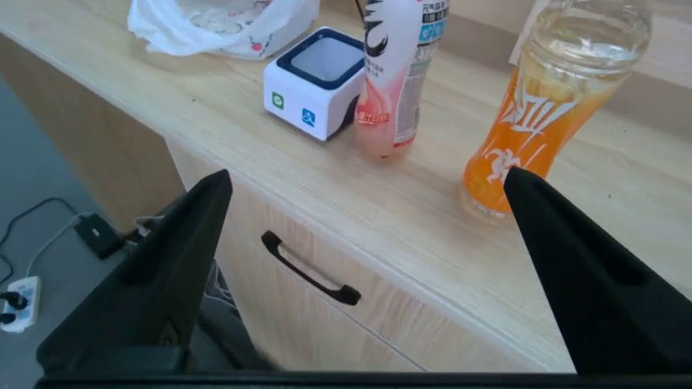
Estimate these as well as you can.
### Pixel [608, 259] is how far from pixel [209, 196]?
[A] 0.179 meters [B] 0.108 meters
[B]

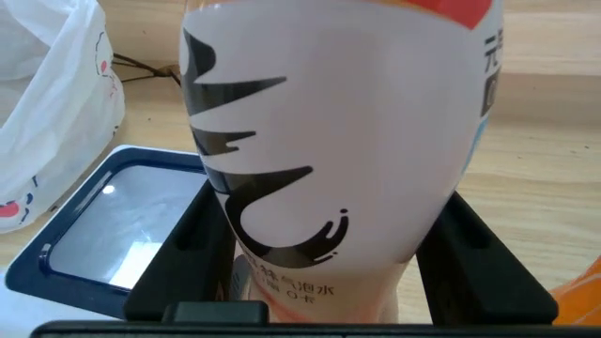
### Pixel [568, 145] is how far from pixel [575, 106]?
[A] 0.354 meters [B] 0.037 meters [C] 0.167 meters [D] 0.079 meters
[D]

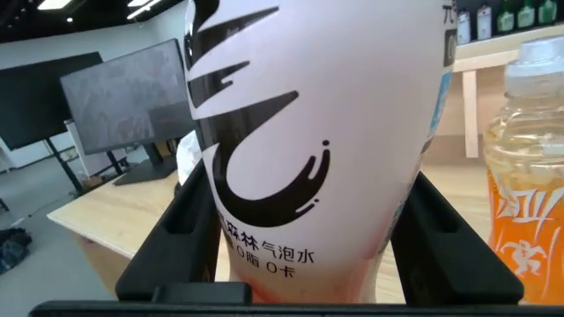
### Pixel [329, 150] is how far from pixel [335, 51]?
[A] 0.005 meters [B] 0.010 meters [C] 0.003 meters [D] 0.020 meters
[D]

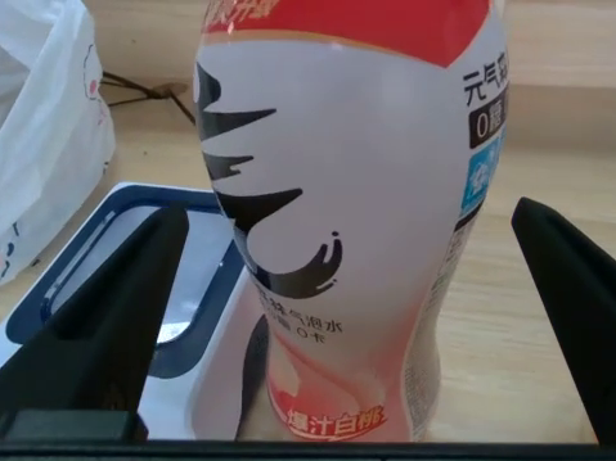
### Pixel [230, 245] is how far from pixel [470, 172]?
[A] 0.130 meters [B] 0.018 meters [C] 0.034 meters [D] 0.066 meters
[A]

